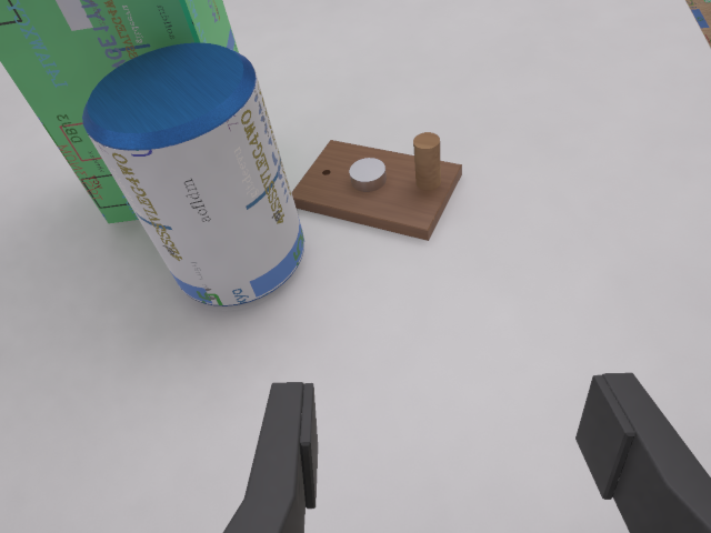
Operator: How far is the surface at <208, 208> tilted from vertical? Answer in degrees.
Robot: 0
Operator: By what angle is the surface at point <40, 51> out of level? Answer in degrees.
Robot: 90
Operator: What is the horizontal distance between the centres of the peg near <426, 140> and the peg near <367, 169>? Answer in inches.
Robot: 1.4
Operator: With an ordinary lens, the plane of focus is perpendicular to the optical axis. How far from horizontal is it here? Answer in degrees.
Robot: 41
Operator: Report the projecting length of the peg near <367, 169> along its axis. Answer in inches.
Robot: 0.3
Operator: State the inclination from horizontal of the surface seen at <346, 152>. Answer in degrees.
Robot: 0
